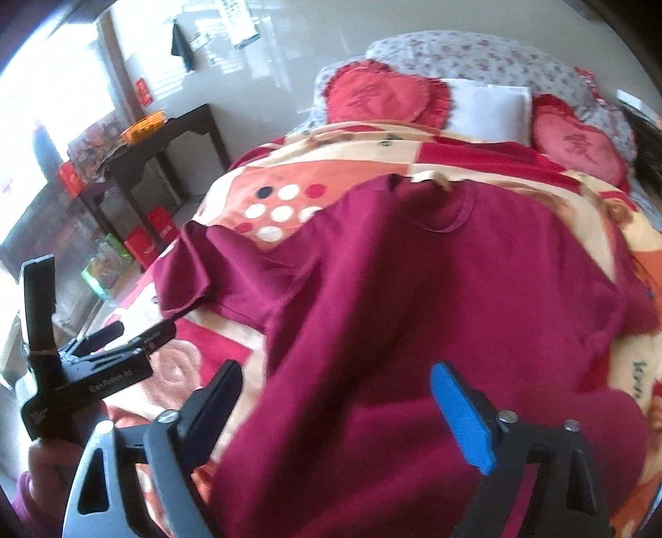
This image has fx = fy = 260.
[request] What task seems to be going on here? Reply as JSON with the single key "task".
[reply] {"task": "handling a maroon top on a bed with hand-held grippers, probably to fold it"}
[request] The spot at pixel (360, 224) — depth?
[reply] Maybe 24.7 cm.
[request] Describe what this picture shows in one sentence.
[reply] A maroon long-sleeved top lies on a bed with a colourful patterned blanket and several pillows, with black gripper jaws in the foreground and a hand holding another black gripper at the left.
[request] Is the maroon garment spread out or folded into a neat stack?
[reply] It is spread out on the bed.
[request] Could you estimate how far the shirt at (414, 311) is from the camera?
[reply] That's 21.2 cm.
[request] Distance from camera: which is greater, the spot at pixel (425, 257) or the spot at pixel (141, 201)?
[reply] the spot at pixel (141, 201)
